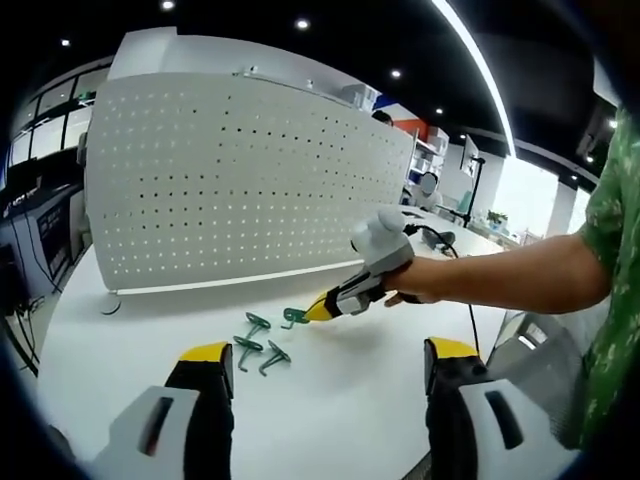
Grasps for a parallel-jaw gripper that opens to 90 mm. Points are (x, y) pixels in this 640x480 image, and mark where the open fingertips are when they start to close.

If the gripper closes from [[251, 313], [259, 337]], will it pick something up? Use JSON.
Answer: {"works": true}

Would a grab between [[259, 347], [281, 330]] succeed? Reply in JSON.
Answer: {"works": false, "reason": "misses"}

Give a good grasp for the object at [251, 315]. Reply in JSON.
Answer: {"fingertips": [[242, 338], [268, 318]]}

